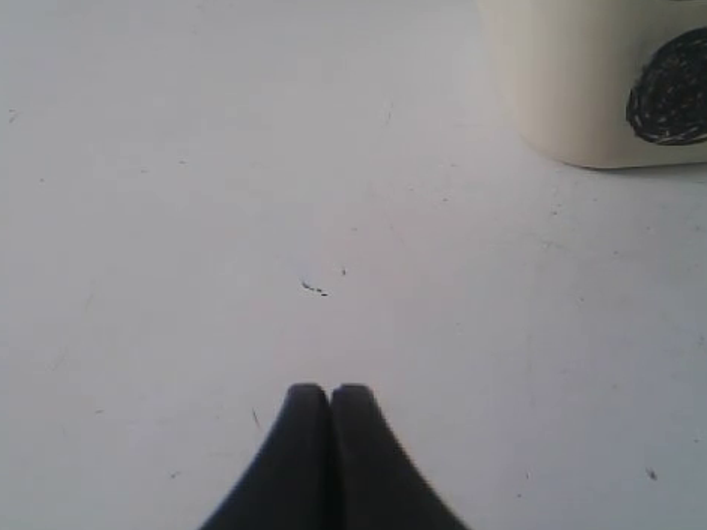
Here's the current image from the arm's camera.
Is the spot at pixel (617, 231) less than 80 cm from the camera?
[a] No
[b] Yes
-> [b]
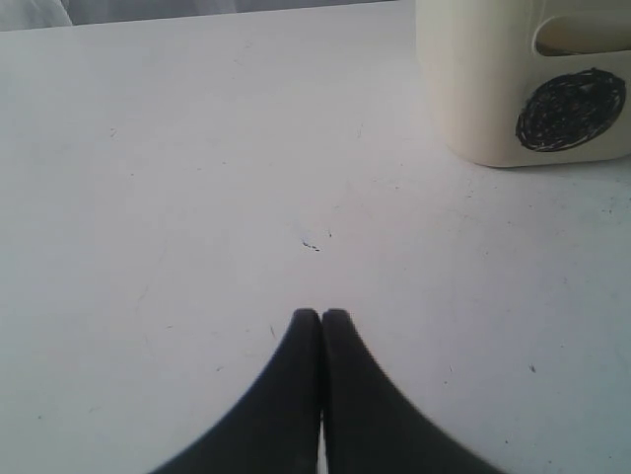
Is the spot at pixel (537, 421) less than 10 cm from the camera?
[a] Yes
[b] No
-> [b]
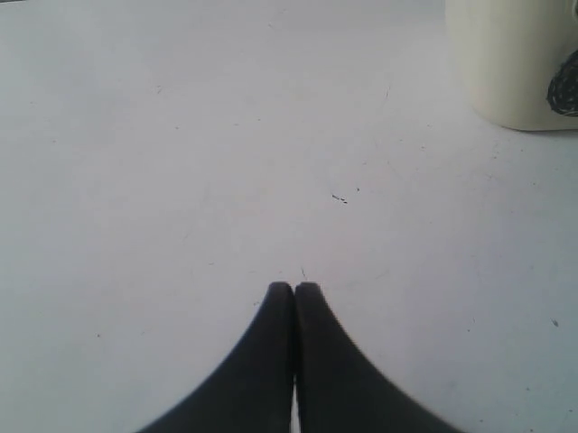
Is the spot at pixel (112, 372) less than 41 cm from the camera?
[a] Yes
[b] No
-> [a]
